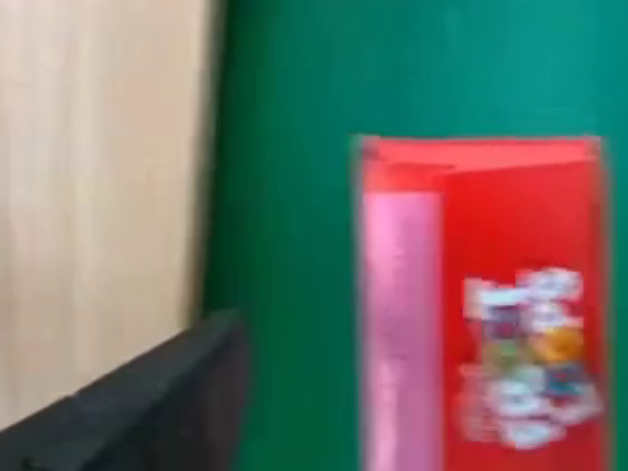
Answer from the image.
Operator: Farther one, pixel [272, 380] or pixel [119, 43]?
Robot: Pixel [272, 380]
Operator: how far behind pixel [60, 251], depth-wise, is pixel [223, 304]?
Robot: Approx. 40 mm
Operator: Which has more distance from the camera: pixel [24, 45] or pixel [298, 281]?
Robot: Pixel [298, 281]
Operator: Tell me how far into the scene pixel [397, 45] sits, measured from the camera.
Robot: Approx. 229 mm
